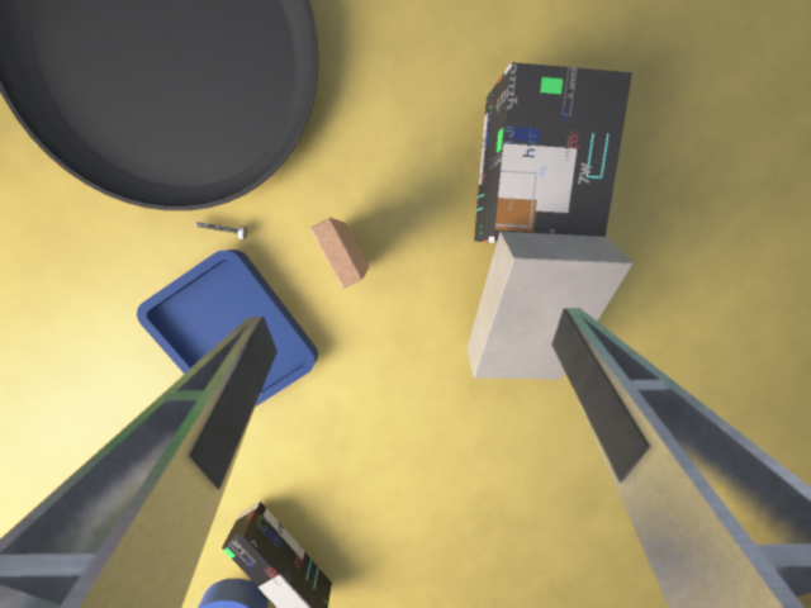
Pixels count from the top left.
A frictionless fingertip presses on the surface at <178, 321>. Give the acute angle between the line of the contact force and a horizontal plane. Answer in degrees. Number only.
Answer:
90
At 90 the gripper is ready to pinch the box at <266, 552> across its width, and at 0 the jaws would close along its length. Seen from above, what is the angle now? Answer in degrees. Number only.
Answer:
60
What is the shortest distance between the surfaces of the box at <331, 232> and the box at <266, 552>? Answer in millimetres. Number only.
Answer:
212
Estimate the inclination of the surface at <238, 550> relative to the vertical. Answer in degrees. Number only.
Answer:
90
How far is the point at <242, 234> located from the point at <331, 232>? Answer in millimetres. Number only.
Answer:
96
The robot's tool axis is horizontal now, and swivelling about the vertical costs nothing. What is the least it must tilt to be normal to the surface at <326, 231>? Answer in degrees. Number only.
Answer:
89
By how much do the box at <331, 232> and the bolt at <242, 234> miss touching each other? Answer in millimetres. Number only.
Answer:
59
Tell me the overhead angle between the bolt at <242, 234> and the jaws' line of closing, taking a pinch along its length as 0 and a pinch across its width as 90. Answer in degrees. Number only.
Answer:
12
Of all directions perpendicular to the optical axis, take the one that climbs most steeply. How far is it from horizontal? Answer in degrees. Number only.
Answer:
12
